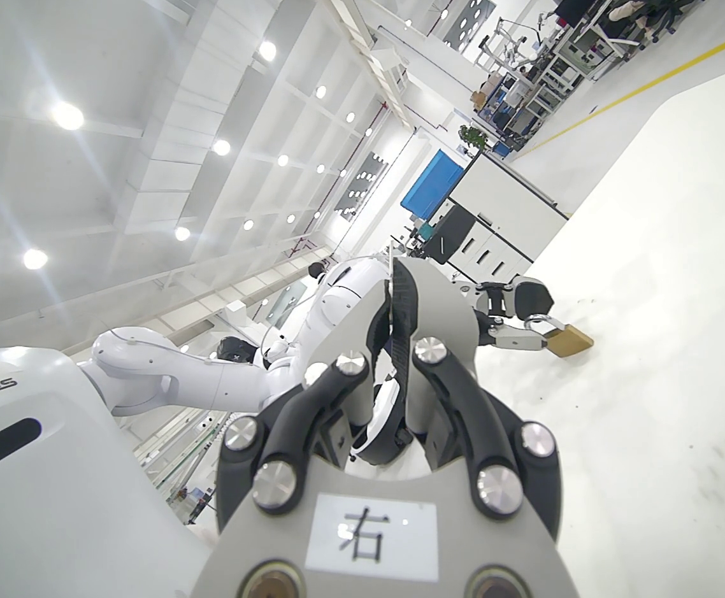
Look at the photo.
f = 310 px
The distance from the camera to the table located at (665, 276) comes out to 0.25 m.
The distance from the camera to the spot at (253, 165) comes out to 4.50 m.
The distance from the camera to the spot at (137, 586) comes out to 0.29 m.
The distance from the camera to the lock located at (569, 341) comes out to 0.31 m.
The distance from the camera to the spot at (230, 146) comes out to 4.02 m.
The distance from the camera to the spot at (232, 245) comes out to 5.40 m.
